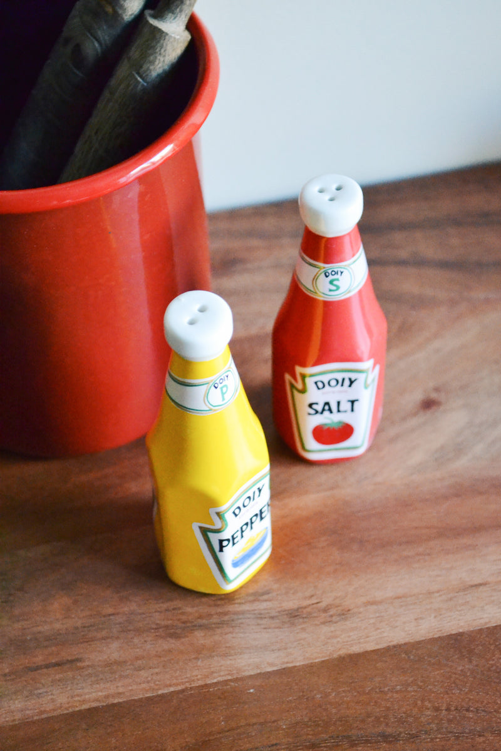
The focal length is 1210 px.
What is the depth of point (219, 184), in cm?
52.3
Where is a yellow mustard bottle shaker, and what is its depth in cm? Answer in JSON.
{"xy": [207, 457], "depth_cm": 37.2}
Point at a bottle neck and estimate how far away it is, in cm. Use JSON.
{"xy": [202, 383], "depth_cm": 35.9}
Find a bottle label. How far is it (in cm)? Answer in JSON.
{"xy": [238, 534], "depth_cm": 39.1}
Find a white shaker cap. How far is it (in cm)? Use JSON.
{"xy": [198, 325], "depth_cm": 35.0}
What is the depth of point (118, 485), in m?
0.44
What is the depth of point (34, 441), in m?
0.43
